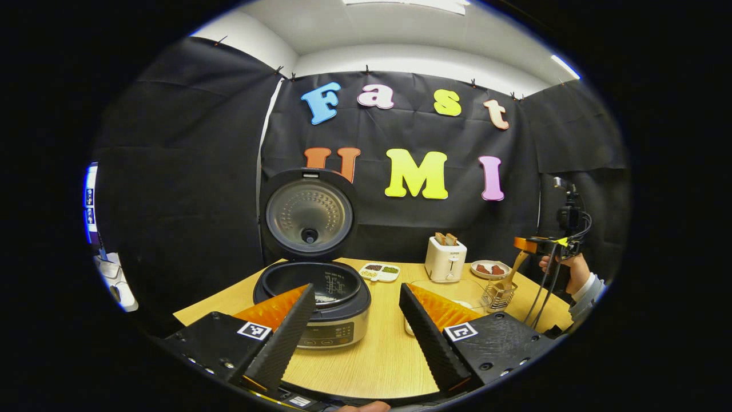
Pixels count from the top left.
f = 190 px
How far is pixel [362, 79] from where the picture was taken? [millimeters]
~906 millimetres

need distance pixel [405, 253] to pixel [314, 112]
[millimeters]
~1052 millimetres

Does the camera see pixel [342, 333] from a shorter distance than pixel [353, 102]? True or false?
true

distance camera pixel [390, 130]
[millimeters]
~910 millimetres

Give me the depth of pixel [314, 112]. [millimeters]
~929 millimetres

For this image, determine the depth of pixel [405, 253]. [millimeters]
~908 millimetres

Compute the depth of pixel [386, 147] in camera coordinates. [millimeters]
~915 millimetres

